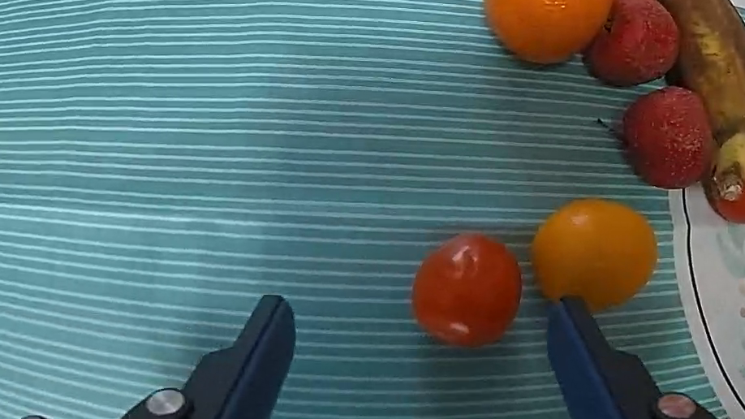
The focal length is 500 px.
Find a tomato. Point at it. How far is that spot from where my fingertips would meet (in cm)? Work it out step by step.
Where the fingertips would meet: at (413, 309), depth ≈ 13.1 cm
Tomato: at (468, 282), depth ≈ 12.1 cm
Ahead = object depth - fingertip depth = 12.1 - 13.1 = -1.0 cm
Right of the fingertips ≈ 1.4 cm
Down from the fingertips ≈ -0.9 cm
Total distance = sqrt(ahead^2 + right^2 + down^2) = sqrt((-1.0)^2 + 1.4^2 + (-0.9)^2) = 1.9 cm
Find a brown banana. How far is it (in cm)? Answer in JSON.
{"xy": [721, 66], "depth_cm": 14.2}
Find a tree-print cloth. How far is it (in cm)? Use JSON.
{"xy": [171, 59], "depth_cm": 15.6}
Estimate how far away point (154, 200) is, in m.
0.140
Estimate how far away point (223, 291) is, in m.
0.134
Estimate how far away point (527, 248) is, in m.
0.149
